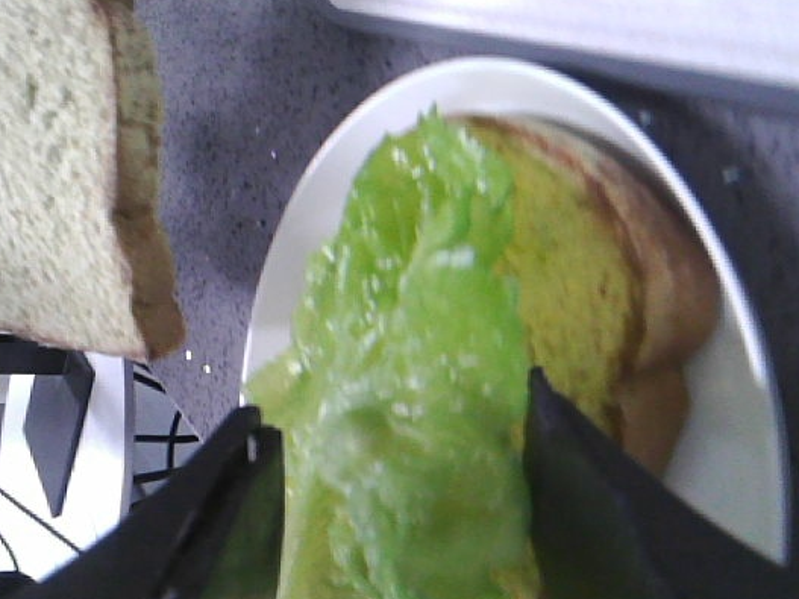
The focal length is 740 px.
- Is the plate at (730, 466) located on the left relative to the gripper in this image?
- no
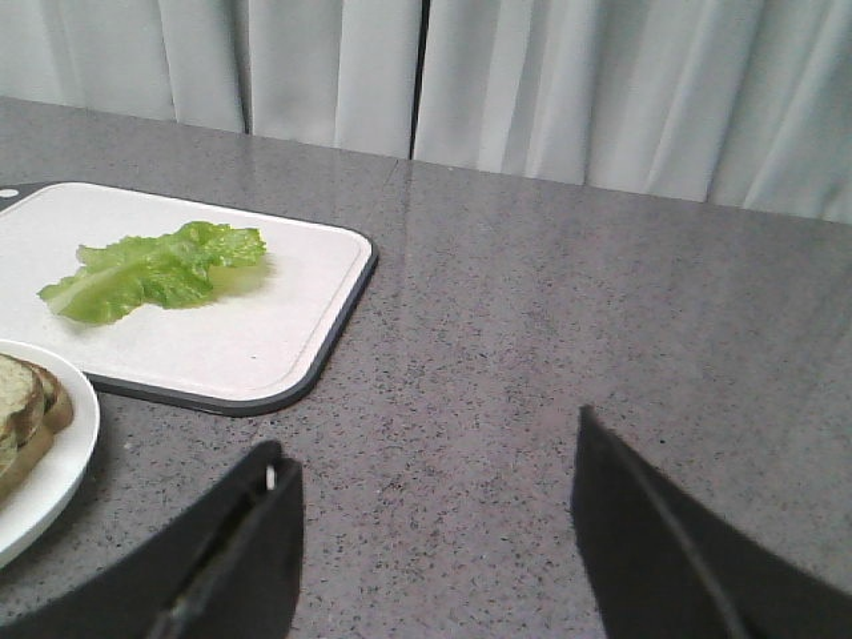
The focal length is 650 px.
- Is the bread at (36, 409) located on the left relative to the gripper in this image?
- yes
